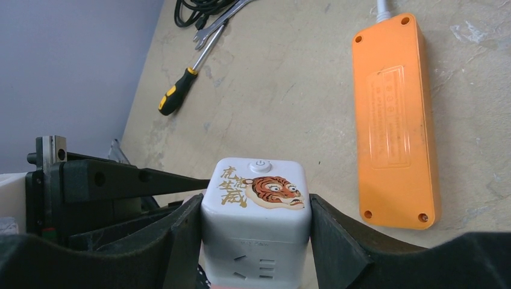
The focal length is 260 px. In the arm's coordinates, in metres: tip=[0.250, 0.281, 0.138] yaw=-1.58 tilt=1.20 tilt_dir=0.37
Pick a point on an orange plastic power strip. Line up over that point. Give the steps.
Orange plastic power strip: at (398, 170)
Going straight down, the gripper lands at: (256, 194)
Gap right in the picture ≈ 0.050 m
Gap up in the picture ≈ 0.018 m
Picture right, in the arm's axes = (cos(yaw), sin(yaw)) = (cos(-1.58), sin(-1.58)) = (-0.009, -1.000)
Picture up, in the arm's axes = (-sin(yaw), cos(yaw)) = (1.000, -0.009)
Move = gap right * picture right + gap up * picture up = 0.050 * (-0.009, -1.000) + 0.018 * (1.000, -0.009) = (0.018, -0.050) m
New position = tip + move = (0.250, 0.281) + (0.018, -0.050) = (0.268, 0.231) m
Length of the move = sqrt(0.018^2 + (-0.050)^2) = 0.053 m
Already lined up (within 0.02 m)? 0.053 >= 0.02, so no
